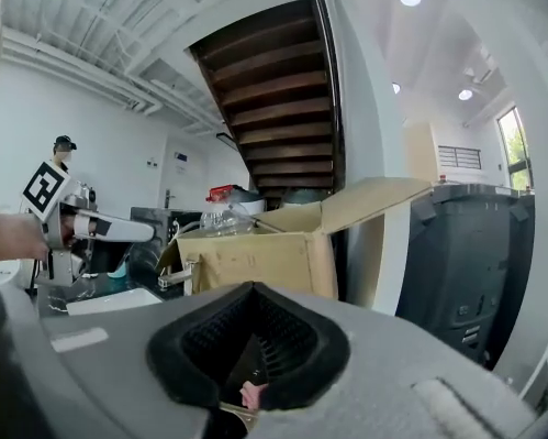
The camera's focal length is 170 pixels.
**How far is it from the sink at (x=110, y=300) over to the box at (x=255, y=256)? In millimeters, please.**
~512 millimeters

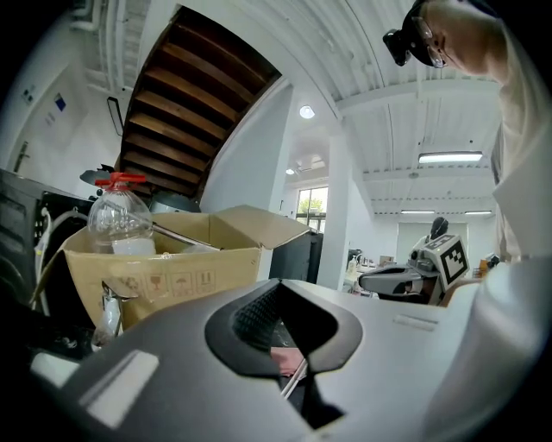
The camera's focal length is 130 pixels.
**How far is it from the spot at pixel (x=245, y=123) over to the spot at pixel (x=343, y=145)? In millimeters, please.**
~1295 millimeters

